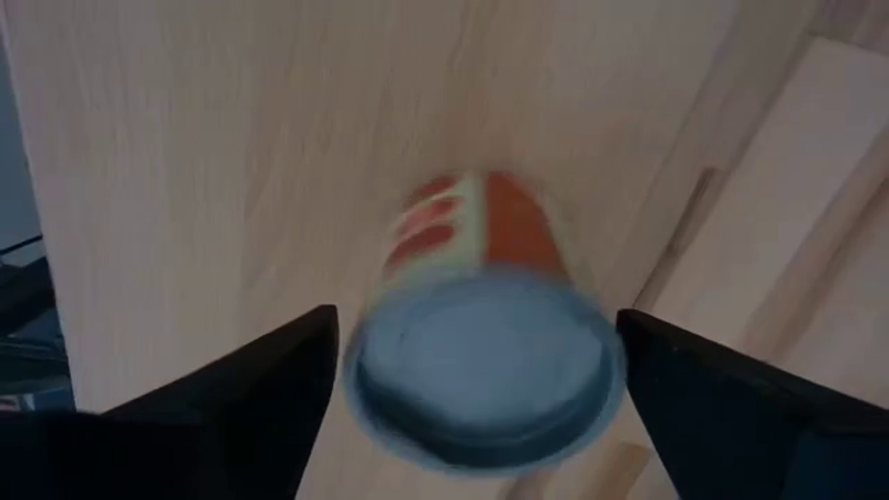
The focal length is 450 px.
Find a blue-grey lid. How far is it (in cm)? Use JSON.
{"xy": [478, 363], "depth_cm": 10.5}
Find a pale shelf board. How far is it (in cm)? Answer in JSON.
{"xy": [209, 165], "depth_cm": 14.5}
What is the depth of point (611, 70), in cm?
12.7
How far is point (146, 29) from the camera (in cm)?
12.8
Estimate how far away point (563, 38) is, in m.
0.122
